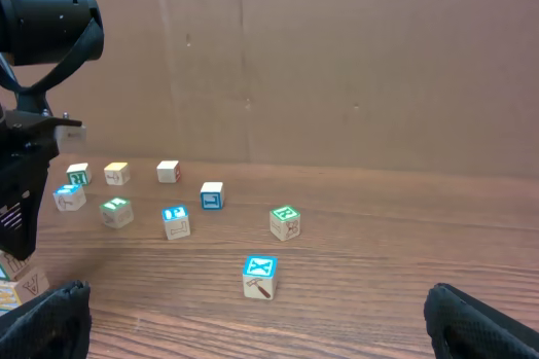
Query: Camera distance of the blue-faced cube located at (259, 272)?
Result: 325mm.
Query: gripper aperture needed for the blue-faced cube located at (259, 272)?
Result: 33mm.
Query: Width of the green-faced cube located at (284, 215) please.
Result: 38mm.
Query: How far does the green-faced cube located at (284, 215) sit from the cream cube located at (117, 171)?
Result: 316mm.
